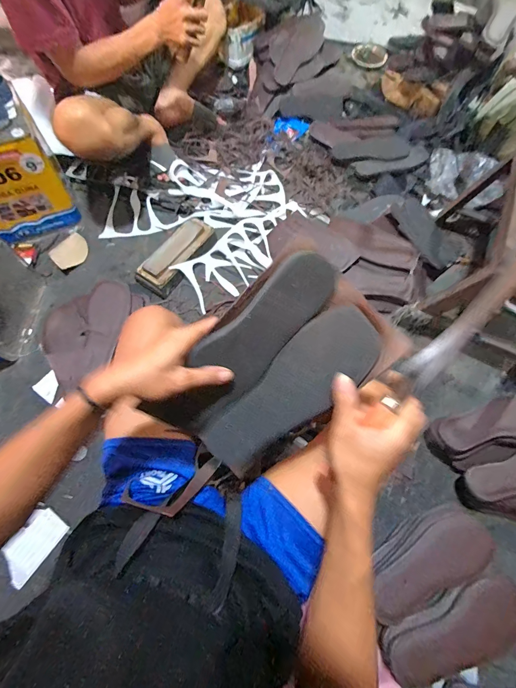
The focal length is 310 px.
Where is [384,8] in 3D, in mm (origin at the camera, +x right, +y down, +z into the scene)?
(553, -1462, 1342)

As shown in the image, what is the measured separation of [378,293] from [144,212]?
0.717m

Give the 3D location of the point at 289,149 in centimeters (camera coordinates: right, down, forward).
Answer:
(10.9, -67.1, 105.9)

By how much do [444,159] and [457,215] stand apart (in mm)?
204

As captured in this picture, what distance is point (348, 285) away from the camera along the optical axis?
1.157ft

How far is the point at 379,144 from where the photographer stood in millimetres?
1030

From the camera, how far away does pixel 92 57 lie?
2.447 feet

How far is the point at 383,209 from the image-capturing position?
0.966m

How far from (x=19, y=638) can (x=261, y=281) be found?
413 millimetres

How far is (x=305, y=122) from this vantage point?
43.00 inches

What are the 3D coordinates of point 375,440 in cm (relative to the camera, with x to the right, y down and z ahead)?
(12.5, 10.2, 32.6)

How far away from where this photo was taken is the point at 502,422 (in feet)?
2.136

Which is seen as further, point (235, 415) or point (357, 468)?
point (235, 415)

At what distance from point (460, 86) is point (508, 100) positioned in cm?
19.4

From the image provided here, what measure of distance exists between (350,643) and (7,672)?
314mm

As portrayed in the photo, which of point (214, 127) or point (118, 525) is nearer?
point (118, 525)

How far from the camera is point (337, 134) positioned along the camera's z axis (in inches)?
42.43

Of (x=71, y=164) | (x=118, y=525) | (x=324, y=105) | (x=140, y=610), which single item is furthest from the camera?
(x=324, y=105)

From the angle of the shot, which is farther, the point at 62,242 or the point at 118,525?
the point at 62,242

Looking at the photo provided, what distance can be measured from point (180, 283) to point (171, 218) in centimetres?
24.3

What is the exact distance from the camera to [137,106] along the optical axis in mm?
904

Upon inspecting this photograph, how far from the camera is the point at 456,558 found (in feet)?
1.747

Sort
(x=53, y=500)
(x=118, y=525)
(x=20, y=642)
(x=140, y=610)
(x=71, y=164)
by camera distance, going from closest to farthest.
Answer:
(x=20, y=642) → (x=140, y=610) → (x=118, y=525) → (x=53, y=500) → (x=71, y=164)
